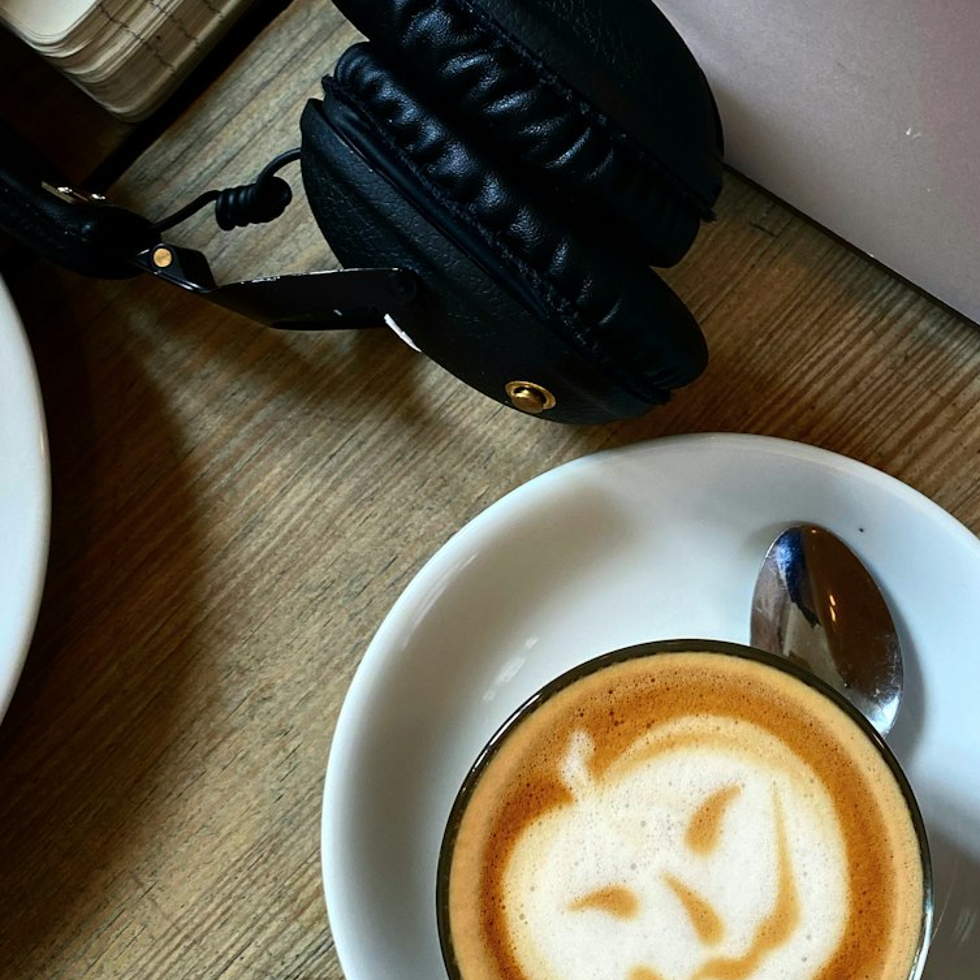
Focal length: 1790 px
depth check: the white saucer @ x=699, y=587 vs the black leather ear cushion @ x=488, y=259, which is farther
The white saucer.
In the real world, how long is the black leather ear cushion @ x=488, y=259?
7.6 cm.
